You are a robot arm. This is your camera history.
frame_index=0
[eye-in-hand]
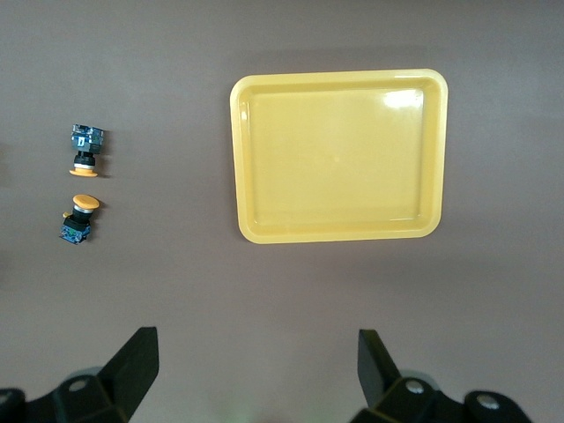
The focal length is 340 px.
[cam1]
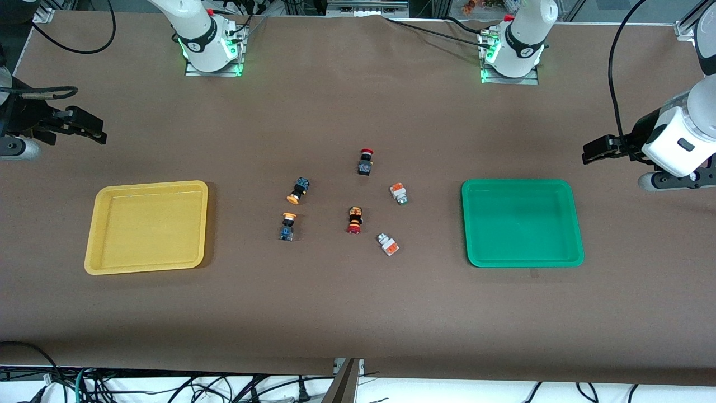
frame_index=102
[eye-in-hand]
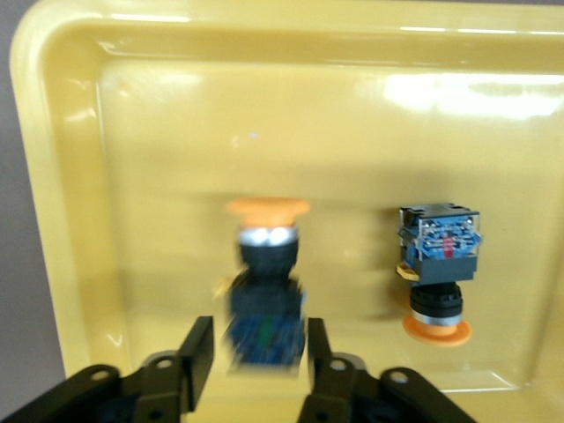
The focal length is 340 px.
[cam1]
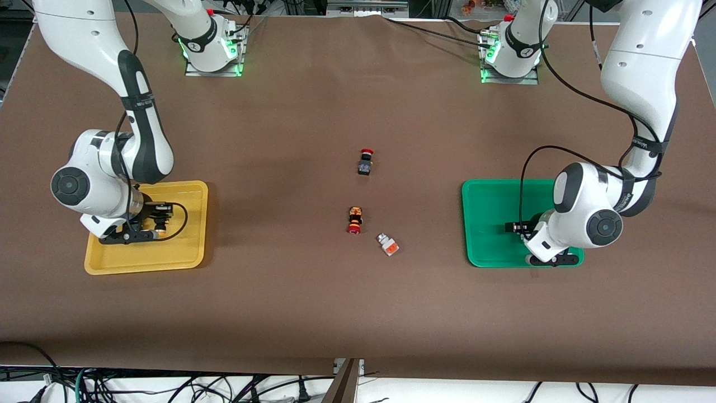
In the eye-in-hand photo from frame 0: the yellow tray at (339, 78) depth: 516 mm
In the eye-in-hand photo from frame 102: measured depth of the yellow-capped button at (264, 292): 164 mm
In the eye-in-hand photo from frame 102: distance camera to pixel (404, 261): 206 mm
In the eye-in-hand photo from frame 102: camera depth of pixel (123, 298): 210 mm
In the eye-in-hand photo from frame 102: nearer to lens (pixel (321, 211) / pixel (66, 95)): Pixel (66, 95)
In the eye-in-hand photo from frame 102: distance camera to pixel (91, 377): 106 mm
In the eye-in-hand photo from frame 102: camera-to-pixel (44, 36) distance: 146 mm
